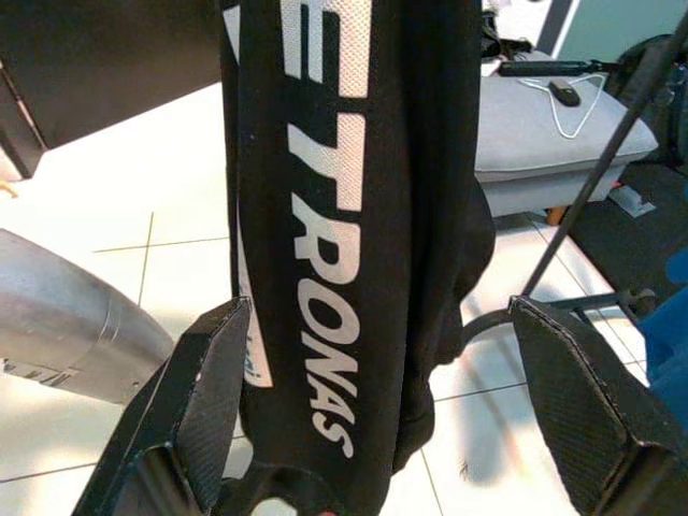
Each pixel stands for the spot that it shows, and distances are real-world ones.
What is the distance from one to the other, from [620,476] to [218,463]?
7.3 centimetres

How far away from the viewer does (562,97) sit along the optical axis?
1012 mm

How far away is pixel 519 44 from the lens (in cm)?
119.5

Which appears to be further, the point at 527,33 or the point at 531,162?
the point at 527,33

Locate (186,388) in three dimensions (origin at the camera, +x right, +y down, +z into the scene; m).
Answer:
(-0.028, 0.024, 0.074)

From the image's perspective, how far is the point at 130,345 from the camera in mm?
359

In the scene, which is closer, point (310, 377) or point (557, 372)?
point (557, 372)

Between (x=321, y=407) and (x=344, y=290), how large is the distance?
11.5 centimetres

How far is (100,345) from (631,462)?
35.8cm

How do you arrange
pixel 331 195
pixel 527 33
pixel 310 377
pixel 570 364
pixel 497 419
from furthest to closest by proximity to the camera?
pixel 527 33, pixel 497 419, pixel 310 377, pixel 331 195, pixel 570 364

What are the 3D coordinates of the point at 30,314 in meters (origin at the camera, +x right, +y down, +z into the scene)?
(-0.208, 0.042, 0.278)

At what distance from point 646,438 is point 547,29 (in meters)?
1.446

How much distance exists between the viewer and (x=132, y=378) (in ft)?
1.236

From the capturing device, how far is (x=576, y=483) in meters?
0.082

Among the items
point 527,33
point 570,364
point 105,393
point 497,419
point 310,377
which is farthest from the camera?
point 527,33

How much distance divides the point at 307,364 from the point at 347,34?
0.614 ft

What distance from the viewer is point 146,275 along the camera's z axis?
3.480ft

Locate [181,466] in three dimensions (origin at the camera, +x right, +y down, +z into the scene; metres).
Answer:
(-0.027, 0.035, 0.070)

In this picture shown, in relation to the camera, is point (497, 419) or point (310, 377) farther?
point (497, 419)

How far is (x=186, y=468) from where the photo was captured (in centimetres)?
7.2

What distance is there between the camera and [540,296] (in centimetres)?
108.0

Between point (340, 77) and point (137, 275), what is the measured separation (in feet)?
3.465

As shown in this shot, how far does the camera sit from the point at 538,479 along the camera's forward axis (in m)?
0.801
